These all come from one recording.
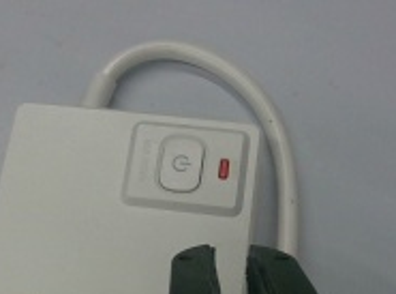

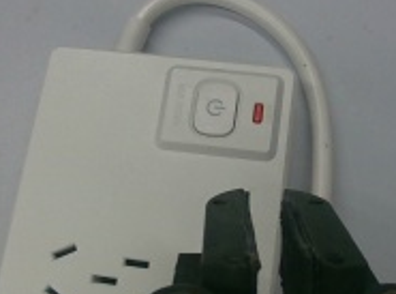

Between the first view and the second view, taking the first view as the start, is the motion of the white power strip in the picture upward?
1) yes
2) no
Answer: 1
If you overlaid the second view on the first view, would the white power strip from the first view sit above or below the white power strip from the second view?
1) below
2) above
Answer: 1
